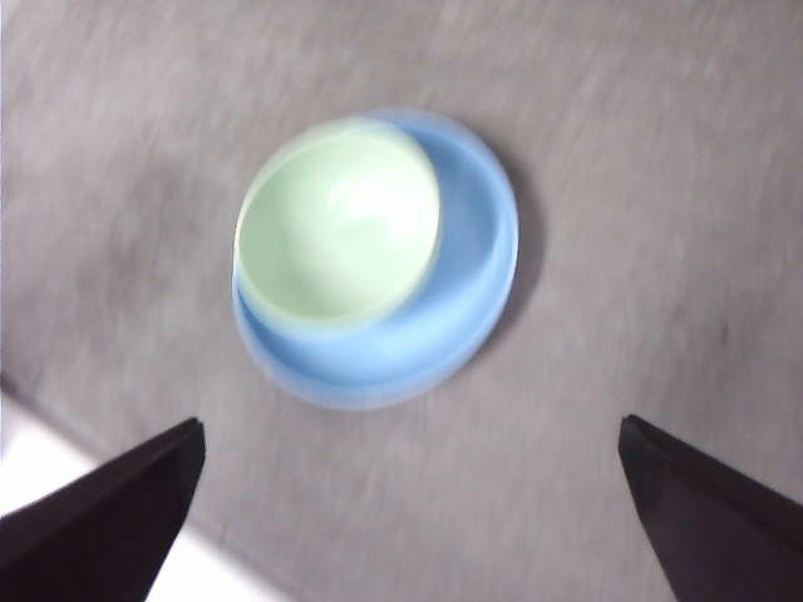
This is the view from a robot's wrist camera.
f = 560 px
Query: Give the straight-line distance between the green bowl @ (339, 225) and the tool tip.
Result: 27.5 cm
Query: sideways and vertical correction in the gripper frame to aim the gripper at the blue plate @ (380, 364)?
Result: Left: 2.0 cm / down: 9.4 cm
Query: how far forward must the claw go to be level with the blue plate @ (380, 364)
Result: 21.1 cm
